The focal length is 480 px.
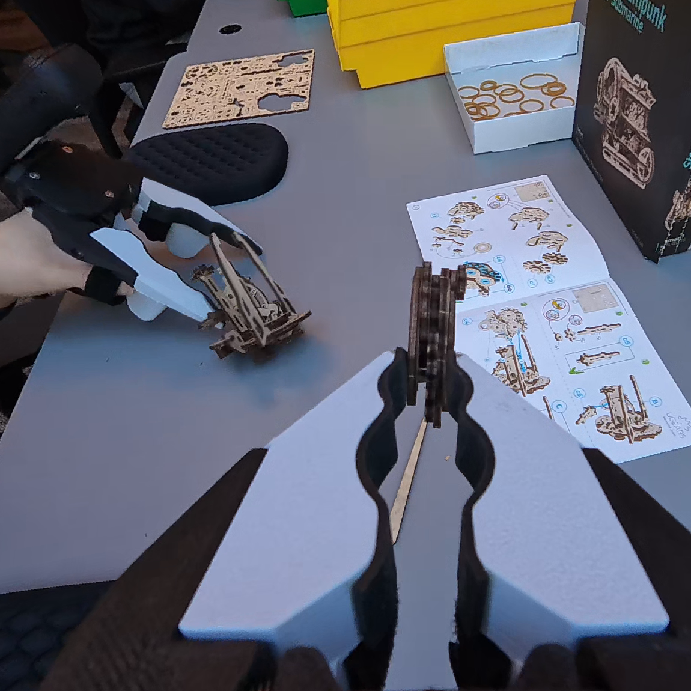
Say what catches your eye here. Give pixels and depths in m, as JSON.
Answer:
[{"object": "model", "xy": [262, 316], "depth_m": 0.373}, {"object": "kit box", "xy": [675, 86], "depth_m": 0.296}, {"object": "open instruction booklet", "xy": [544, 316], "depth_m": 0.352}, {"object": "wooden parts sheet", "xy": [241, 89], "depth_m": 0.708}]

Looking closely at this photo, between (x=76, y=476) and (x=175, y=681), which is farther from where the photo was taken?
(x=76, y=476)

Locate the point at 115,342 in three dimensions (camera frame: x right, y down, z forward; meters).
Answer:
(-0.182, 0.004, 0.446)

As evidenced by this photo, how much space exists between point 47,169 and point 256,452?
372mm

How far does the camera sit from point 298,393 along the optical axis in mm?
367

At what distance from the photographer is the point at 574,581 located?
6.1 centimetres

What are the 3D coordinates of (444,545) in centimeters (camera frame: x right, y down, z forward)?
(6.0, 12.0, 26.8)

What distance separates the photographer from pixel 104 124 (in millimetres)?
1382

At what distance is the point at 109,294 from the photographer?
42.8 centimetres

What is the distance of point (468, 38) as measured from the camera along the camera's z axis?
604 mm

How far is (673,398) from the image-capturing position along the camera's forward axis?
0.29 metres

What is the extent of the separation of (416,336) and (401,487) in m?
0.18

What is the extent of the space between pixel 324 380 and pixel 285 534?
0.29 m

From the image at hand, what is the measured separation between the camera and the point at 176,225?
1.494ft

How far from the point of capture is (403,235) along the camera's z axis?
1.490 ft

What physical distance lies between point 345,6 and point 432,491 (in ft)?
1.75
